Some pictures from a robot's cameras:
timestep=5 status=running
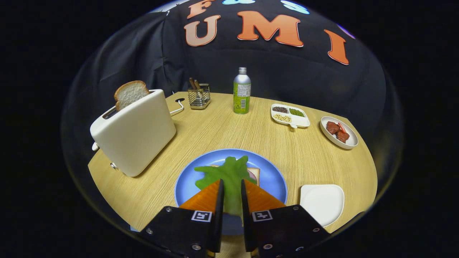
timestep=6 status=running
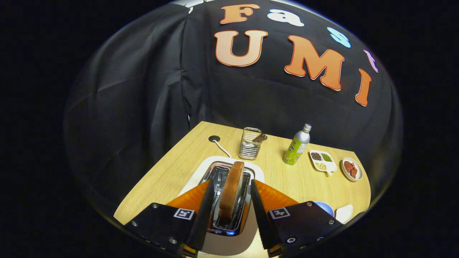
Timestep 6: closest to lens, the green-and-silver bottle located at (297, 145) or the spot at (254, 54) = the green-and-silver bottle located at (297, 145)
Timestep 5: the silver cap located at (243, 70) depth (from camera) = 0.339 m
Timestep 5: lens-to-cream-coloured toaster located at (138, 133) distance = 0.189 m
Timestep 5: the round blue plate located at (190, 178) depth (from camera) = 0.201 m
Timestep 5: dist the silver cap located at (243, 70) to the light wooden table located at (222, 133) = 0.249 m
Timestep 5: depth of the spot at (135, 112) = 0.173 m
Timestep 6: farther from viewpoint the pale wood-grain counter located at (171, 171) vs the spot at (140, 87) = the spot at (140, 87)
